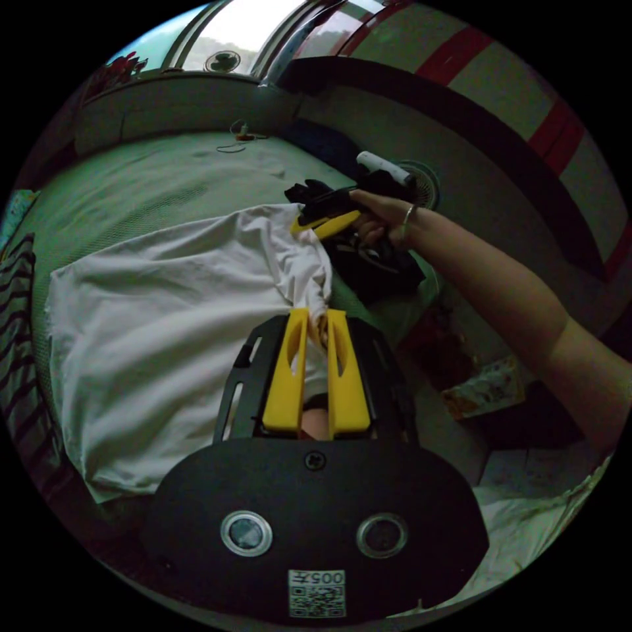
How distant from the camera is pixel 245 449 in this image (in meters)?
0.048

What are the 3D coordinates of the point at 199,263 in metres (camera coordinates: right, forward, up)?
(-0.218, 0.284, 0.106)

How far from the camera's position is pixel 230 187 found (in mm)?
457

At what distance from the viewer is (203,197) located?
1.307ft

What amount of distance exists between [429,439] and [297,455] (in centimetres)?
167.6

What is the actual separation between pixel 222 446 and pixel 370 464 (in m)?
0.047

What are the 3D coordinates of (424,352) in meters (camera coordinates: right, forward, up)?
(0.851, 1.355, -0.241)

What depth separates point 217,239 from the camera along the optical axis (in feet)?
1.060

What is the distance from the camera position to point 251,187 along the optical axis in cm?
49.4

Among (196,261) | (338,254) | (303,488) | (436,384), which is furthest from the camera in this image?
(436,384)

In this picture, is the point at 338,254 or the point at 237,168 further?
the point at 237,168

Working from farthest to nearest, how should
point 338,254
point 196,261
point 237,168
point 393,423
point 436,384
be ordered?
point 436,384 > point 237,168 > point 338,254 > point 196,261 > point 393,423

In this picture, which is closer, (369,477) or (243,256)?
(369,477)

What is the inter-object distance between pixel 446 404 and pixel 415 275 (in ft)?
4.852

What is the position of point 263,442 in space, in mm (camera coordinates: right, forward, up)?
(-18, 51, -38)

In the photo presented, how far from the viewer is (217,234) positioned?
0.322 metres

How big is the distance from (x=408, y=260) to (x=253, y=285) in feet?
1.348

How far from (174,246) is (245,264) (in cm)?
15.8

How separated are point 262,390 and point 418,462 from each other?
65mm

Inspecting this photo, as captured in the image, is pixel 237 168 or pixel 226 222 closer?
pixel 226 222

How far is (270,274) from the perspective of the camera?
1.083ft

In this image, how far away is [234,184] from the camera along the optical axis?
18.61 inches

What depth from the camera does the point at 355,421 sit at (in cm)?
6.5
